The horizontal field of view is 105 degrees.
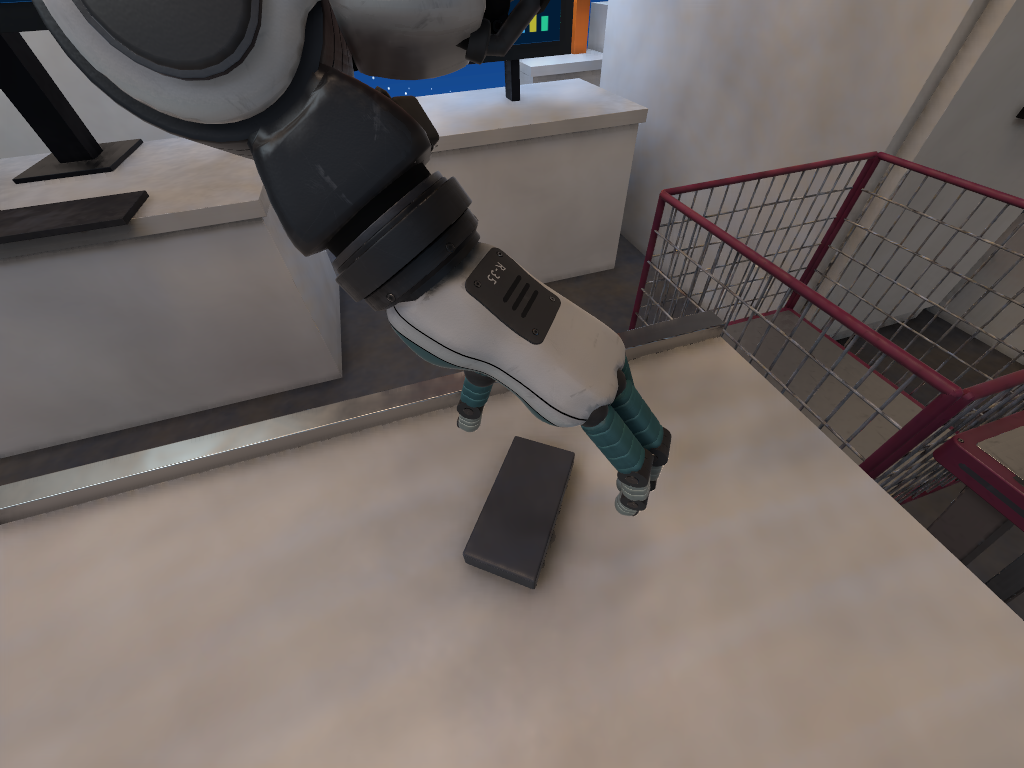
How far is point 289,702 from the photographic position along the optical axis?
0.868 feet

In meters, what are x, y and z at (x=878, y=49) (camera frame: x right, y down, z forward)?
(0.965, -0.881, 1.043)

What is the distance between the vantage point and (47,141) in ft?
4.358

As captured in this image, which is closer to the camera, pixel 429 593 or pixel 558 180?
pixel 429 593

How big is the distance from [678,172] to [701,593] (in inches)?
80.18

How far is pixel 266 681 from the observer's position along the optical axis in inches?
10.74

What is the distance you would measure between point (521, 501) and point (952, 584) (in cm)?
33.0

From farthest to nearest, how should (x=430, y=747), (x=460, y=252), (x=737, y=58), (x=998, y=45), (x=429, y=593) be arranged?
(x=737, y=58), (x=998, y=45), (x=429, y=593), (x=430, y=747), (x=460, y=252)

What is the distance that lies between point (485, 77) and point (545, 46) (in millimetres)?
1233

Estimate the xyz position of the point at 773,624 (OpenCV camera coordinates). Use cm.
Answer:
(18.8, 17.3, 28.5)

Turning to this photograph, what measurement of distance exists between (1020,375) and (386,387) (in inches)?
63.65

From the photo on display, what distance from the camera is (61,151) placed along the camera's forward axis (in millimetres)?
1355

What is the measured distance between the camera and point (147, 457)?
0.379 meters

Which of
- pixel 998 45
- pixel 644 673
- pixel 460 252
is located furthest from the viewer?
pixel 998 45

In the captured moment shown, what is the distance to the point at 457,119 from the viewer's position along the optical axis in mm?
1631

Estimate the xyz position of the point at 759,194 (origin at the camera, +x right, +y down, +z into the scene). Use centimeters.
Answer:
(92.6, -70.9, 148.1)

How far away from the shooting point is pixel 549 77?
244.4 cm

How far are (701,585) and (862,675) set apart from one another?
0.342 ft

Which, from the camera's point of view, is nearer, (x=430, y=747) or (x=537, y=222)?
(x=430, y=747)

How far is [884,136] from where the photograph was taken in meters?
1.076

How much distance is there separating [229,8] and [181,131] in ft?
0.123

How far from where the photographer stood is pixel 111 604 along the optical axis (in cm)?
31.0

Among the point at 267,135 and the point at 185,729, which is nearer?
the point at 267,135
